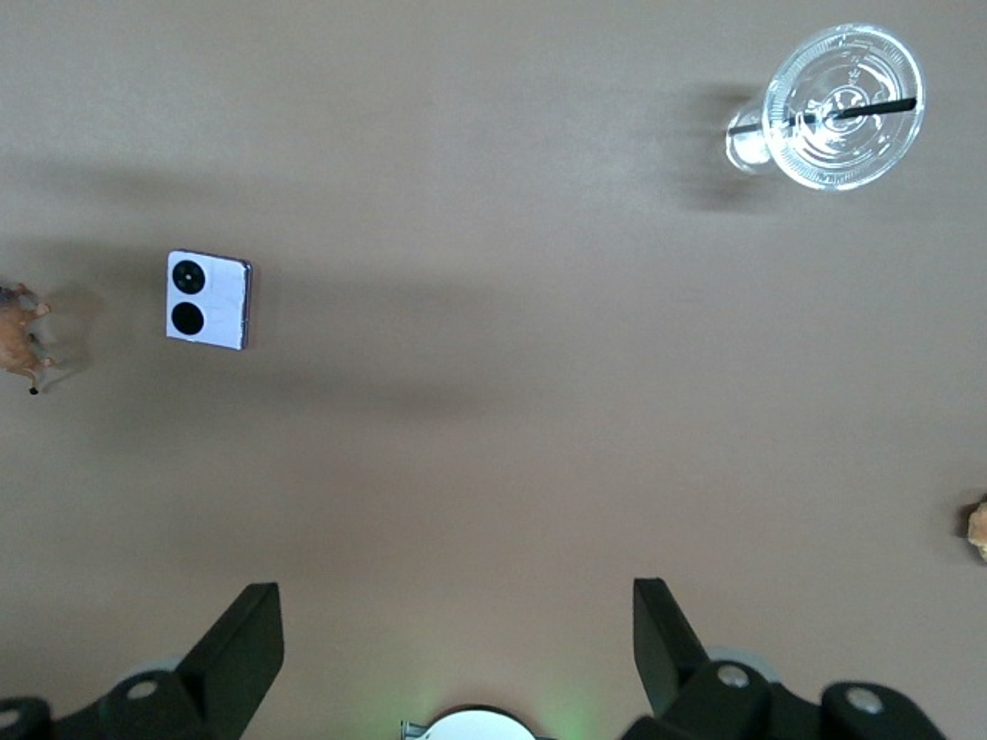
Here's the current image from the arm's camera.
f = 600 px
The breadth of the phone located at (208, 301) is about 7.9 cm.
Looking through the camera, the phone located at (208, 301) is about 55.8 cm away.
